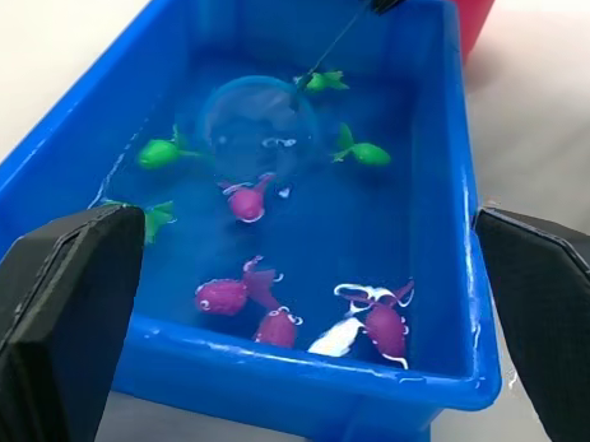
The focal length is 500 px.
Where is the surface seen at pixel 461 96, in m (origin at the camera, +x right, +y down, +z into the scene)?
(0.087, -0.065, 0.258)

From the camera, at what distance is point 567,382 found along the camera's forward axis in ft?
0.235

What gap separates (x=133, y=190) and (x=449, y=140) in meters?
0.162

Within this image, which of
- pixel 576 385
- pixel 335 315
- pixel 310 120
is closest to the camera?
pixel 576 385

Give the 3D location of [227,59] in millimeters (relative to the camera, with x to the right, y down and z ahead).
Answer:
(-51, -120, 366)

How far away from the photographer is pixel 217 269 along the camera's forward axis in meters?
0.239

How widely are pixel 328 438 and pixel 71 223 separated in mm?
155

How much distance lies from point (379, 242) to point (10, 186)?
168mm

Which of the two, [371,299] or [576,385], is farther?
[371,299]

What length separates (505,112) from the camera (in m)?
0.375

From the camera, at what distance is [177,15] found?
0.321 metres

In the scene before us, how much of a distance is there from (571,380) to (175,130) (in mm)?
266

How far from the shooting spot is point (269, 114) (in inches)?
11.95

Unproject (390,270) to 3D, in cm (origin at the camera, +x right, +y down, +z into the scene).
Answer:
(4.6, 2.4, 24.7)

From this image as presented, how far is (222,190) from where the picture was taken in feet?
0.890

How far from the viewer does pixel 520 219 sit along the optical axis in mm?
87

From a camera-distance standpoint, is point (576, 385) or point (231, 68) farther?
point (231, 68)

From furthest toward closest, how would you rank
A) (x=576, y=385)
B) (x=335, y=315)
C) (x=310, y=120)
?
(x=310, y=120) → (x=335, y=315) → (x=576, y=385)

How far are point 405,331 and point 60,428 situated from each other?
0.177 m

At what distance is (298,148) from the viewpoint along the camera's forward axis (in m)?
0.297

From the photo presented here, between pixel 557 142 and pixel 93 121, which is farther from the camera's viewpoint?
pixel 557 142

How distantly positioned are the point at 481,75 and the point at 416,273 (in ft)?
0.803

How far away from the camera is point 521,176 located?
325 millimetres
